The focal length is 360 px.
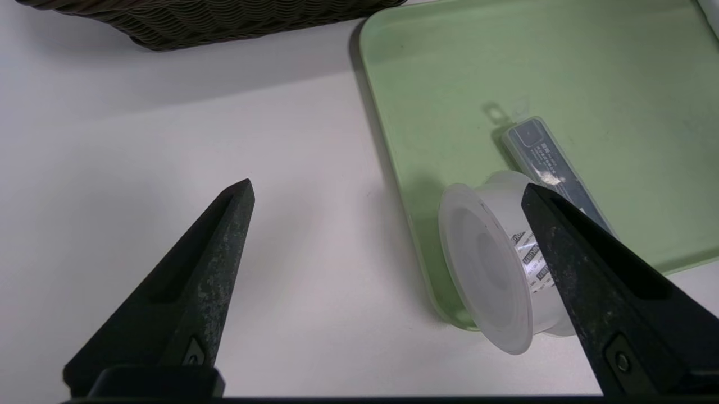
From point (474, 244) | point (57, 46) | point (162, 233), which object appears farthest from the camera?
point (57, 46)

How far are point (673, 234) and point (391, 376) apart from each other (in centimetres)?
25.7

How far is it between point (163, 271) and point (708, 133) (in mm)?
431

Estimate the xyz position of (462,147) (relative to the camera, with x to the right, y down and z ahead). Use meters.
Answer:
(0.084, -0.047, 0.295)

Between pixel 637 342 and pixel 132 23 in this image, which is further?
pixel 132 23

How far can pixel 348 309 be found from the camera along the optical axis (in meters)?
0.263

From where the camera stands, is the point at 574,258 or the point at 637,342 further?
the point at 574,258

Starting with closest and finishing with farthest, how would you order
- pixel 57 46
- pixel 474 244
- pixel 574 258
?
pixel 574 258 < pixel 474 244 < pixel 57 46

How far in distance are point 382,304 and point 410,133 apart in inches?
5.39

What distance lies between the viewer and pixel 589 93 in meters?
0.316

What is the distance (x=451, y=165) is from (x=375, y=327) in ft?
0.456

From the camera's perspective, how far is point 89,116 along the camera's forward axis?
0.277m

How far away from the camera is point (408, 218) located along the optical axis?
277 mm

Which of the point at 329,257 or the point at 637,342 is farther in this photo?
the point at 329,257

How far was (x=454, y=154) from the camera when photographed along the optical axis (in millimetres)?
293

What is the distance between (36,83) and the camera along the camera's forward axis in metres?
0.280

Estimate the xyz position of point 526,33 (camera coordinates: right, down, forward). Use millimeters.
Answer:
(151, -155, 324)

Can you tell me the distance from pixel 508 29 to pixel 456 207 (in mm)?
202

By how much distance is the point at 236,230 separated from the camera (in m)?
0.106

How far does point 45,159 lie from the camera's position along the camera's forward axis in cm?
26.8

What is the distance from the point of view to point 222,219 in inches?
3.87

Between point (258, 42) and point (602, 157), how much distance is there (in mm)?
306

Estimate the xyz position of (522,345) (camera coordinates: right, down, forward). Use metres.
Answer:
(0.086, 0.074, 0.189)
